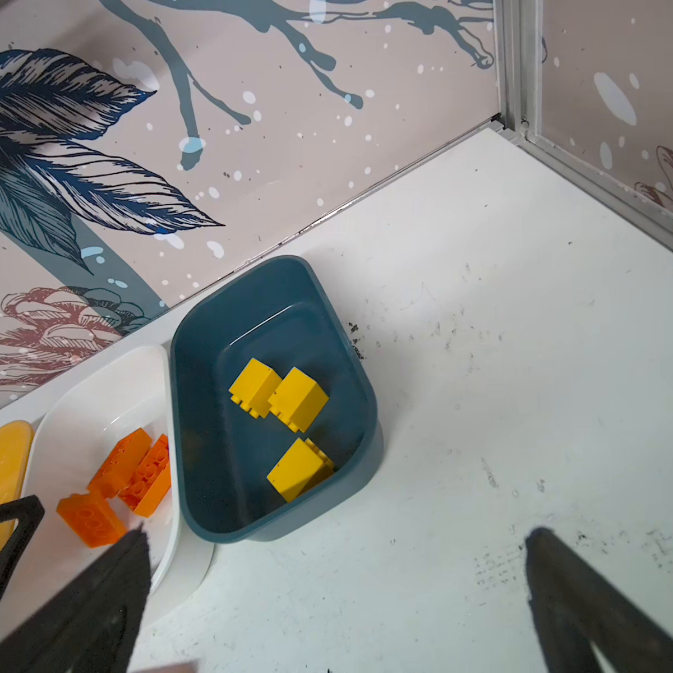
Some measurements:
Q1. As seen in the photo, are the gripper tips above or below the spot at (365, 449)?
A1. below

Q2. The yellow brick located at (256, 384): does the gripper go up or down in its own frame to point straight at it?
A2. down

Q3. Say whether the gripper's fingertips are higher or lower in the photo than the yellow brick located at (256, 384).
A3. lower

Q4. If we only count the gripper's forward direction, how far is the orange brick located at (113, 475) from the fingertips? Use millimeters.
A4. 193 millimeters

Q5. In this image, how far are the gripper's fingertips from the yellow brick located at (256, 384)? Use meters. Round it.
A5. 0.28 meters

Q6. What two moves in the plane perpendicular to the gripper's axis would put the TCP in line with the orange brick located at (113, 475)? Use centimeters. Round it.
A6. 20 centimeters to the left, then 18 centimeters down

